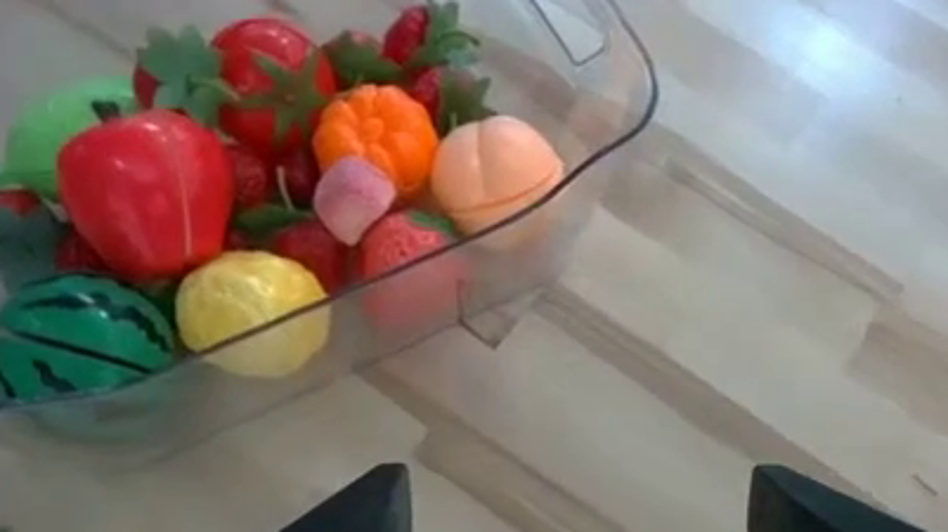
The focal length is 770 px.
The z-distance from the camera to the yellow lemon at (251, 287) is 27.6 centimetres.
The gripper is lined up with the strawberry at (429, 41) once it moves 5.7 centimetres to the left and 7.2 centimetres up.
Compared with the jaws, the tupperware at (20, 17) is off to the left.
The side offset from the fingertips to the yellow lemon at (251, 287) works out to 11.1 centimetres to the left.
